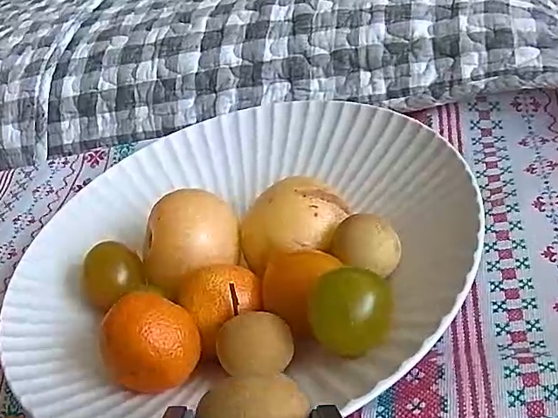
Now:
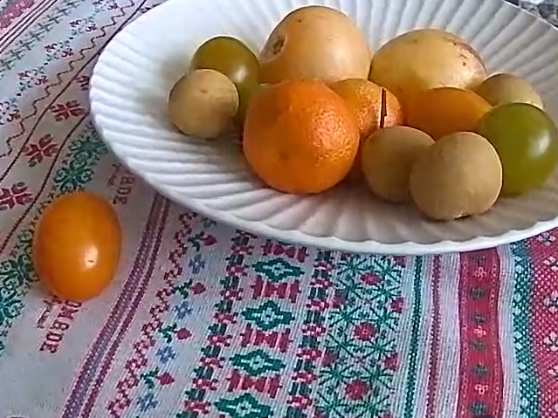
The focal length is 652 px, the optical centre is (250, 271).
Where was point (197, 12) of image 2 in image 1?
[98, 203]
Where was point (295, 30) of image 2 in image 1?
[159, 225]
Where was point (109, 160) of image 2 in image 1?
hidden
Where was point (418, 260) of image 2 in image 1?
out of view
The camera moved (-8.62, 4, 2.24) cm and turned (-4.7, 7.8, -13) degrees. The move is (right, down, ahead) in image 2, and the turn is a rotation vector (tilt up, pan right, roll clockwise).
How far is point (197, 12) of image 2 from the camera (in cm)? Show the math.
Match in image 1: (98, 203)
Lens distortion: too large to triangulate
Estimated depth ~ 29.1 cm
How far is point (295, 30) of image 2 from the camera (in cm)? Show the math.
Match in image 1: (159, 225)
Lens distortion: too large to triangulate
Estimated depth ~ 24.4 cm
